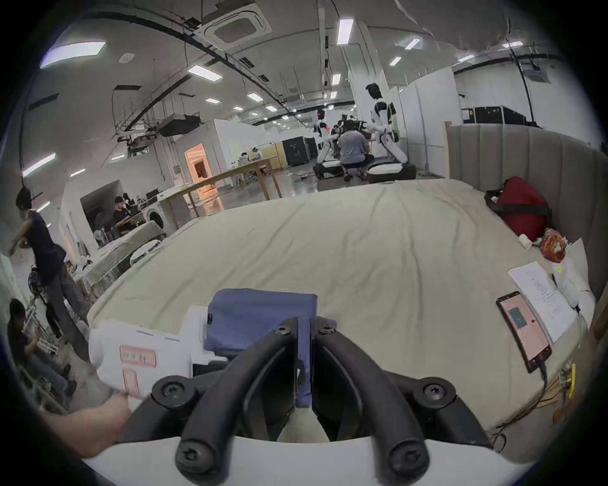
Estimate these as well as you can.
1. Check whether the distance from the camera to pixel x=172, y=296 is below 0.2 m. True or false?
false
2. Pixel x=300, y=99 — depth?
6.40 m
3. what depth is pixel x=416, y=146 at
2.71 m
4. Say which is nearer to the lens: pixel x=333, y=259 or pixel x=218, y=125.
pixel x=333, y=259
